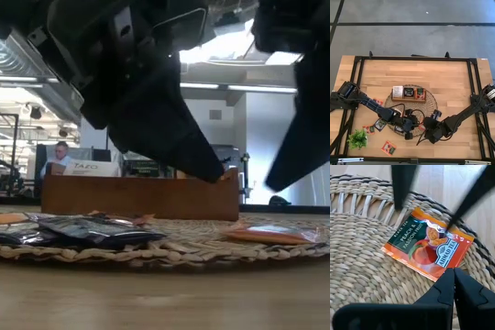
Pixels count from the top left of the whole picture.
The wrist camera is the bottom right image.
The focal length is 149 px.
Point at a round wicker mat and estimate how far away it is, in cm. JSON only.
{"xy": [338, 252], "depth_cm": 15.6}
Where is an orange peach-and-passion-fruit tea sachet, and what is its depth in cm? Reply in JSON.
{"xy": [426, 245], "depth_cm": 16.3}
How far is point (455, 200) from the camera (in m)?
0.203
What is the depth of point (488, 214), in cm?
19.7
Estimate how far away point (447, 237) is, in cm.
16.9
